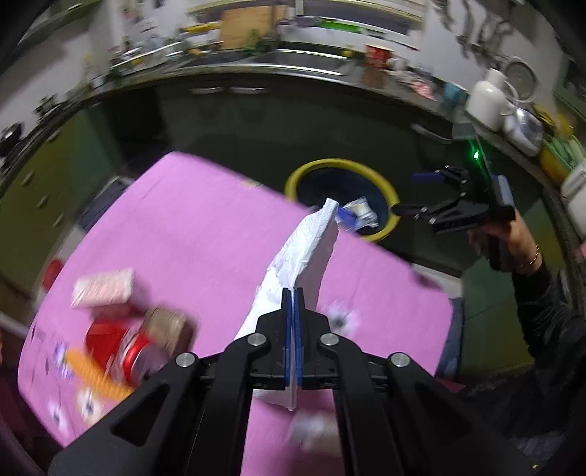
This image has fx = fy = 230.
[INFO] camera depth of point [458, 248] (cm): 89.8
[INFO] camera range to point [167, 149] (cm): 102.0
[INFO] point-to-point distance point [310, 55]–point [421, 150] (cm): 67.3
[INFO] range offset point [310, 55] behind point [439, 295] (cm): 50.4
[INFO] nearer item, point [421, 150] vs point [122, 161]: point [421, 150]
[INFO] est. distance point [167, 149] to point [360, 269] (cm): 118.0
[INFO] depth at point [360, 269] (cm): 29.8
